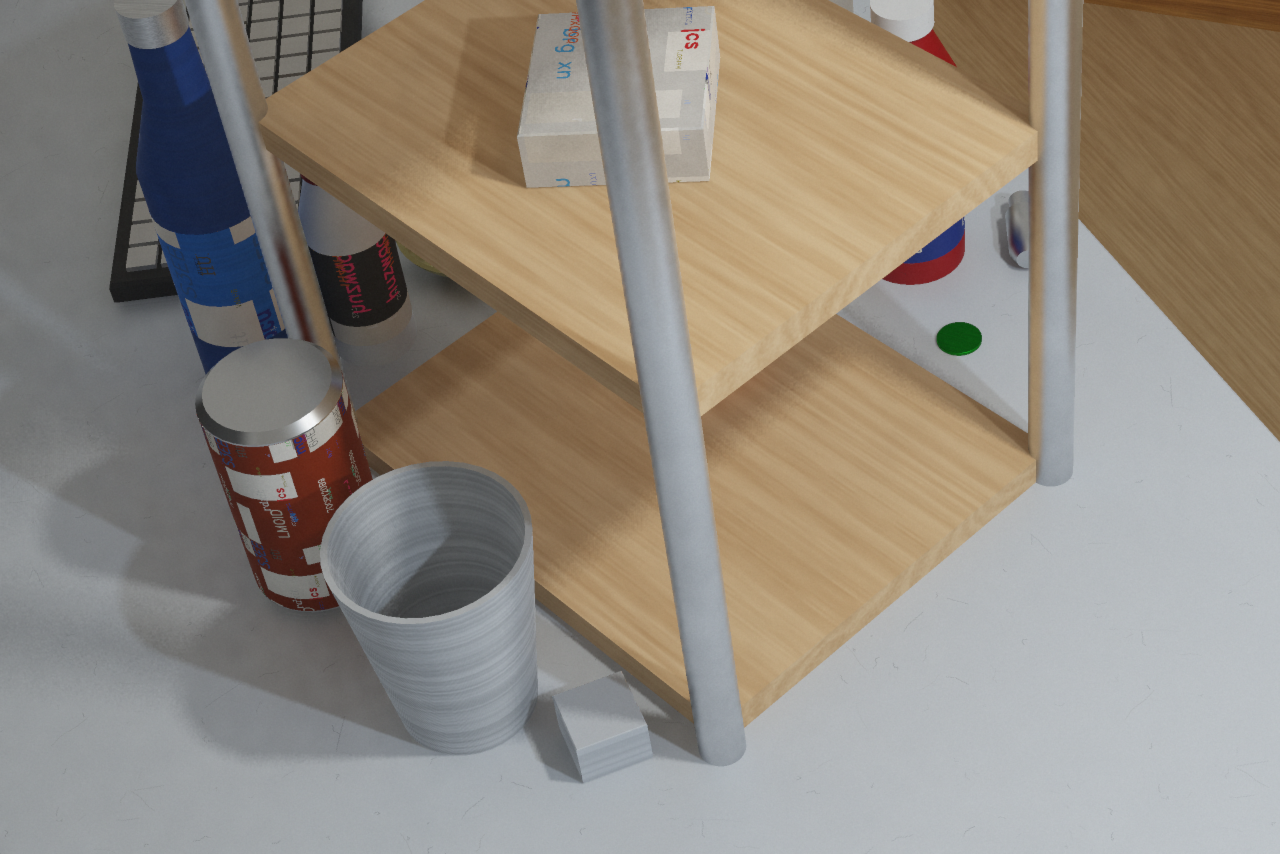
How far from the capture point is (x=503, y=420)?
1.180 m

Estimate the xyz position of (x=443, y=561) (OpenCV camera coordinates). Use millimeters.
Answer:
(-87, 60, 1068)

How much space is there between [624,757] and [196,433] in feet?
1.032

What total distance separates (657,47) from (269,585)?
31.6 centimetres

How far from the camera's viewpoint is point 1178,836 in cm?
99.1

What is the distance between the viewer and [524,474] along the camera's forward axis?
1153mm

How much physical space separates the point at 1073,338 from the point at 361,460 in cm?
32.3

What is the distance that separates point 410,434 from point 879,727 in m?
0.284

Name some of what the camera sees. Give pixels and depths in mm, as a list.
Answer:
- coin (959, 338): 1202 mm
- bottle (357, 280): 1197 mm

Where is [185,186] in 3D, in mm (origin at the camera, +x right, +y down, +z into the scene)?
(-213, -113, 1130)

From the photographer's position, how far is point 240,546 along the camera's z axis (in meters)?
1.164

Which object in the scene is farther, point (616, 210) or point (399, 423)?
point (399, 423)

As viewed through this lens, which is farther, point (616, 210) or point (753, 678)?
point (753, 678)

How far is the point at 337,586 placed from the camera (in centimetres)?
100.5

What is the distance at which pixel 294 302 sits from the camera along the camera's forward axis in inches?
44.01

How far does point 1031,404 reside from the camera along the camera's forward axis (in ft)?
3.608

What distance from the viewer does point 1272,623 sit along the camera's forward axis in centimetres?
106.1
